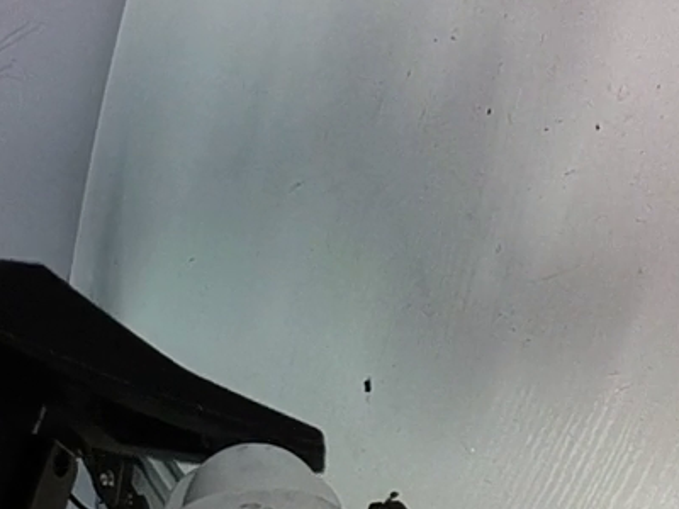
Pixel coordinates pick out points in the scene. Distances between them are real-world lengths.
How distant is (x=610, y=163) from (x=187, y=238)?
288 mm

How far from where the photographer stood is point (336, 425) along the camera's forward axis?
270 mm

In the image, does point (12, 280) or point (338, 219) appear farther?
point (338, 219)

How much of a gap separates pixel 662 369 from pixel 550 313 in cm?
4.5

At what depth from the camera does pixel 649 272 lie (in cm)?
16.9

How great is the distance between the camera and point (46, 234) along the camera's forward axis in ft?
1.903

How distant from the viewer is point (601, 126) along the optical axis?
0.183 m

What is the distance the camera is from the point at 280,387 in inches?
11.93

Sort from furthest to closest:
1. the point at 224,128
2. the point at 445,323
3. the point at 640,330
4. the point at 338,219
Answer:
the point at 224,128
the point at 338,219
the point at 445,323
the point at 640,330

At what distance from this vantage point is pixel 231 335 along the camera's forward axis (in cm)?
34.1

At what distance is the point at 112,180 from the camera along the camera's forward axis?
0.511 m

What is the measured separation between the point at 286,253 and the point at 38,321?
0.634ft

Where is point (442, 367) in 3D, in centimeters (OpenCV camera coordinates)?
(4.1, 4.4, 22.8)

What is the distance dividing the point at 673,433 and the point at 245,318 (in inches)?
9.34

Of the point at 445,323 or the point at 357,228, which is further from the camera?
the point at 357,228

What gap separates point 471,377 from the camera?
0.712 ft

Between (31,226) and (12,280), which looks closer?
(12,280)

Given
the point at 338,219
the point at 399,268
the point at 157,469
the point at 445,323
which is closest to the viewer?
the point at 445,323

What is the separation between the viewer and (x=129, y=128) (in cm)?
48.8

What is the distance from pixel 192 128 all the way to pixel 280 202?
0.413ft

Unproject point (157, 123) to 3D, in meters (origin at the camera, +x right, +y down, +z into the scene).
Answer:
(-0.145, -0.106, 0.445)

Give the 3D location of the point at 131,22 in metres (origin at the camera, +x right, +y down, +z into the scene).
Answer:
(-0.200, -0.229, 0.518)

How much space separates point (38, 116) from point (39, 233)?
129 mm
